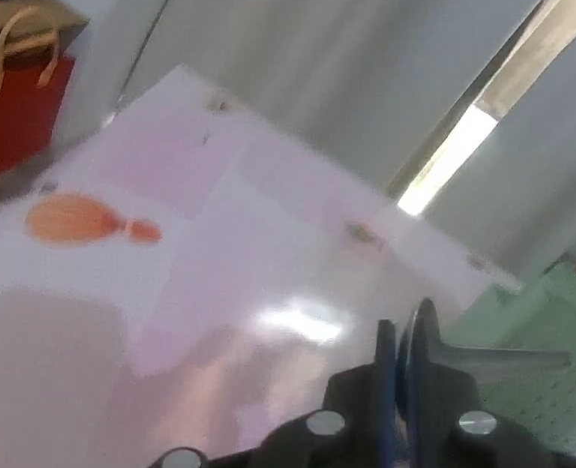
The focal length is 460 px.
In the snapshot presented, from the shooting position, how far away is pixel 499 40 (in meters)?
0.964

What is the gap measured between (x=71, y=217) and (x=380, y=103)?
952mm

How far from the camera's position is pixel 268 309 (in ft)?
0.990

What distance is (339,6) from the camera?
1.024 m

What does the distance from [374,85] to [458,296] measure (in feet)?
2.478

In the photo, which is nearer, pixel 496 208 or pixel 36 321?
pixel 36 321

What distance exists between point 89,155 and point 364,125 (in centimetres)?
89.9

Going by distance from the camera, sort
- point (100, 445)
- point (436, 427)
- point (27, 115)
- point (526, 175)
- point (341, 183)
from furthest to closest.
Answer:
point (526, 175)
point (27, 115)
point (341, 183)
point (100, 445)
point (436, 427)

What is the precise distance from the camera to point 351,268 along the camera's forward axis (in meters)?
0.401

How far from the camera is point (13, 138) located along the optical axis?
883 millimetres

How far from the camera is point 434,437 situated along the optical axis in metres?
0.076

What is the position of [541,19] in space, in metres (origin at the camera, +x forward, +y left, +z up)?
(0.966, -0.620, 0.564)

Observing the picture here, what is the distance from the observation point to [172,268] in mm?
284

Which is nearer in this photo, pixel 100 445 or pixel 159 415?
pixel 100 445

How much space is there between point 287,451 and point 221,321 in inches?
8.03

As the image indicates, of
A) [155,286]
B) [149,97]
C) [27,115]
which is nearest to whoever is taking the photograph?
[155,286]

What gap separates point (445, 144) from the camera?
3.809 feet

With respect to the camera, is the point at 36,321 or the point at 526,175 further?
the point at 526,175

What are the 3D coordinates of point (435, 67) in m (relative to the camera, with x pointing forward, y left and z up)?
(1.026, -0.340, 0.406)

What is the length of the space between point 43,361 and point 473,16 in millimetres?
1105

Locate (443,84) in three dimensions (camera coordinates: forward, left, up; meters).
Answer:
(1.037, -0.364, 0.367)

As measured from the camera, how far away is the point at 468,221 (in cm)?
123.8

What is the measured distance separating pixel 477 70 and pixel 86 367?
107.2 cm
